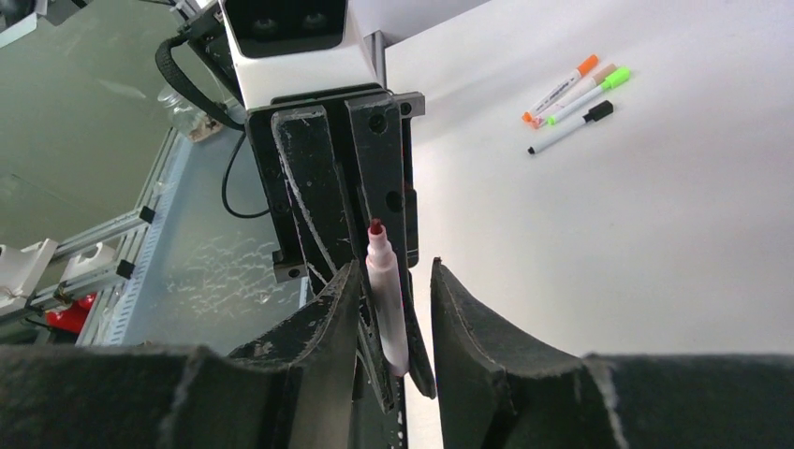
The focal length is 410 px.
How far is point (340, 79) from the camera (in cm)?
17.2
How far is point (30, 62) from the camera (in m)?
0.88
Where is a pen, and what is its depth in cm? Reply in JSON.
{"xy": [602, 109], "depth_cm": 45.7}
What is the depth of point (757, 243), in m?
0.33
